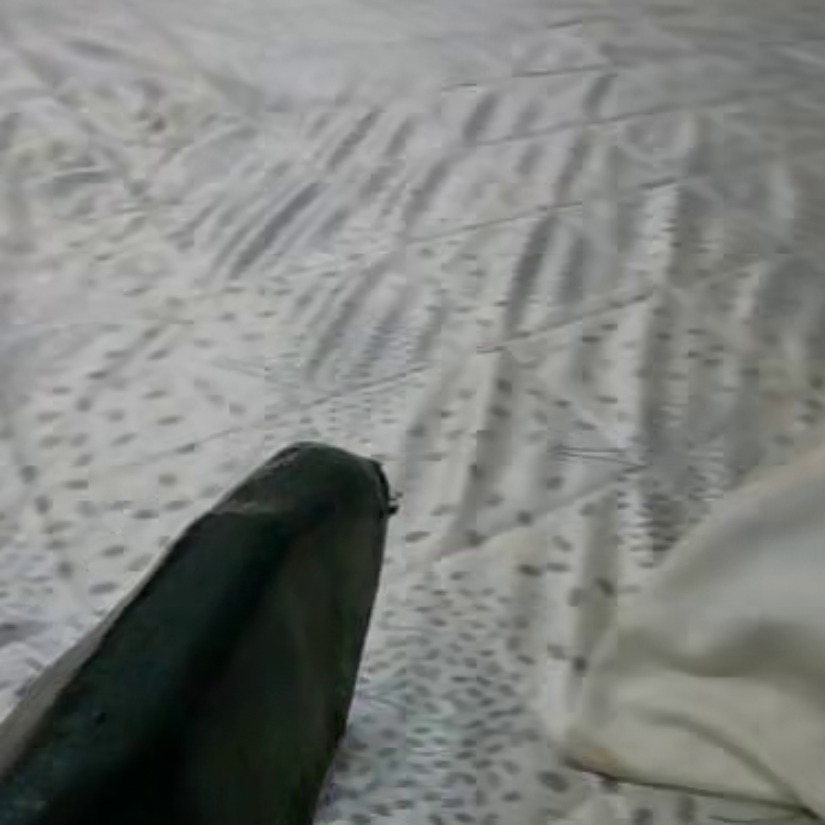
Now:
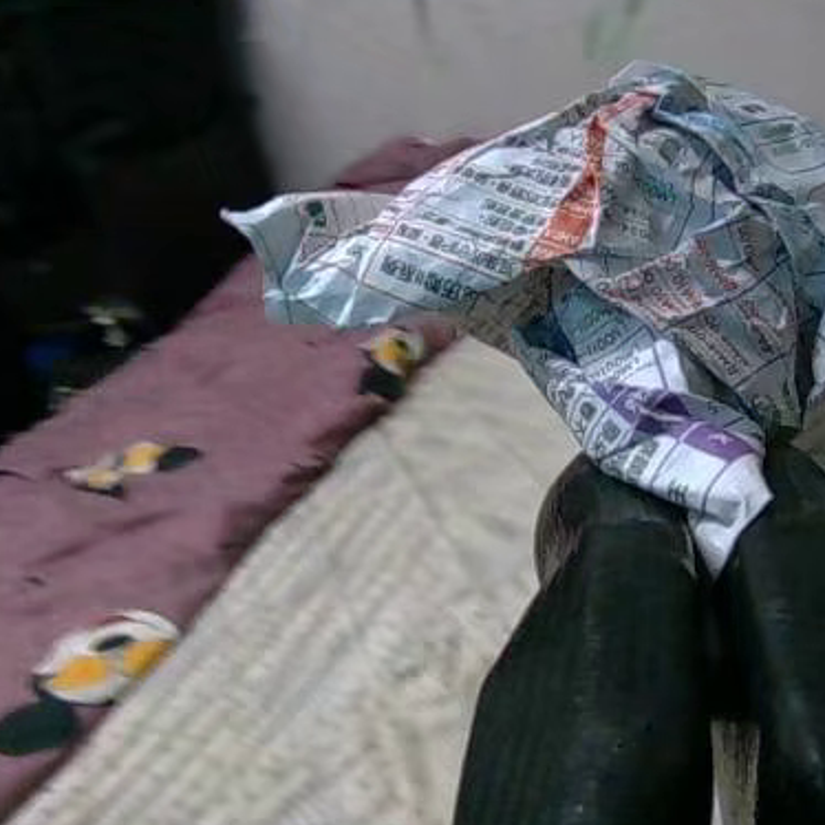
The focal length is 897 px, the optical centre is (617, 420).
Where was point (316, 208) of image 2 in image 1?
out of view
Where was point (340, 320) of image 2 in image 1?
out of view
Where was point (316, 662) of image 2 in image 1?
out of view
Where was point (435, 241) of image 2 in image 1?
out of view
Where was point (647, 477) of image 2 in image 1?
out of view
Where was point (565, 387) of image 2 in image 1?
out of view
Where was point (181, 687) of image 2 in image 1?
out of view
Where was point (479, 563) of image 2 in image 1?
[59, 74]
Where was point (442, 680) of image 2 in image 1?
out of view
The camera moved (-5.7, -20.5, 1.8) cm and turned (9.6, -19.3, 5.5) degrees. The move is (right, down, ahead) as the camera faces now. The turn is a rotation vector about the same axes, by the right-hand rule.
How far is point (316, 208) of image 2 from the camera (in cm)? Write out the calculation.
Match in image 1: out of view, so can't triangulate
Depth ≈ 9.8 cm
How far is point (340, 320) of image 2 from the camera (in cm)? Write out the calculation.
Match in image 1: out of view, so can't triangulate
Depth ≈ 9.1 cm
